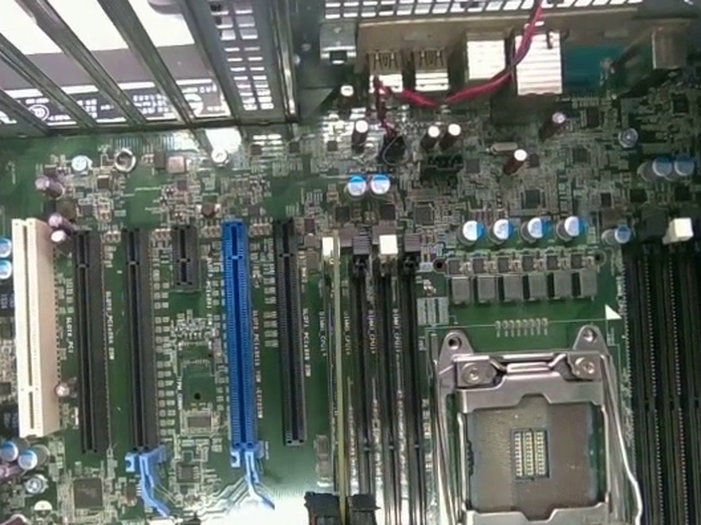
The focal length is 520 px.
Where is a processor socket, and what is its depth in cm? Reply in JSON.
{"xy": [537, 483], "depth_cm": 21.1}
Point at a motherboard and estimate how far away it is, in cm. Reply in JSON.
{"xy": [351, 305], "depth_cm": 21.5}
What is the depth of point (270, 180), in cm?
21.8
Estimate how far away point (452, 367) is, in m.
0.213
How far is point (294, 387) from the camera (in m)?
0.212
